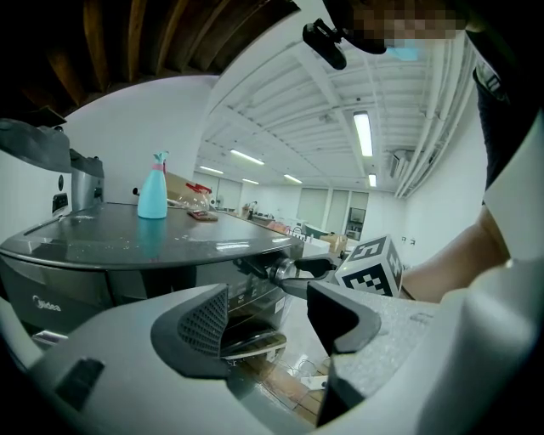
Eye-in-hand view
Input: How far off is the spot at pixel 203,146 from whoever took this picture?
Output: About 387.5 cm
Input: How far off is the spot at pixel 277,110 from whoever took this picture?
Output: About 190.3 cm
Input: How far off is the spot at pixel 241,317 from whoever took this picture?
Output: About 19.0 cm
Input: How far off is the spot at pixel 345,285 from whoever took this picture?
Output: About 13.7 cm
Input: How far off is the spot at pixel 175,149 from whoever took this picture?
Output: About 119.5 cm
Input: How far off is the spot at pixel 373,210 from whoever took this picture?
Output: About 414.2 cm
